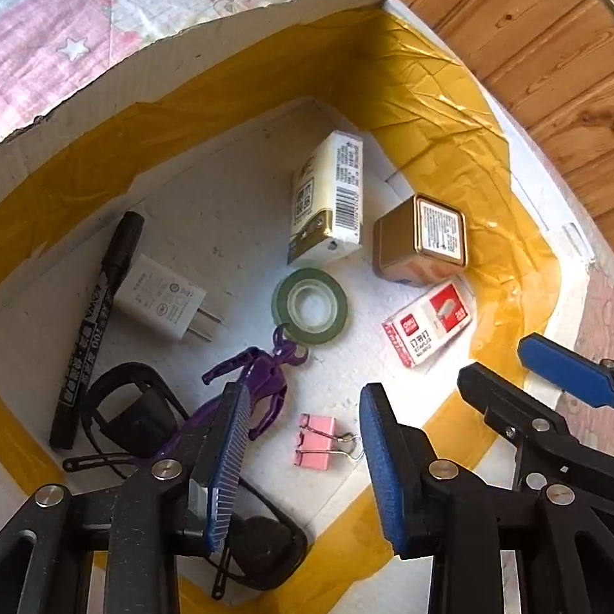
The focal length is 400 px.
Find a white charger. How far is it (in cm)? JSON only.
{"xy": [164, 302], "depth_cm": 19.7}
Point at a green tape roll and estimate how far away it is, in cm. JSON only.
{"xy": [307, 302], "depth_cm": 24.7}
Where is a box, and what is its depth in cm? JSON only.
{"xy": [419, 240], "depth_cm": 24.0}
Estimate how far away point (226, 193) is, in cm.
24.8
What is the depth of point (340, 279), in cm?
26.8
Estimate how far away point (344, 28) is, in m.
0.209
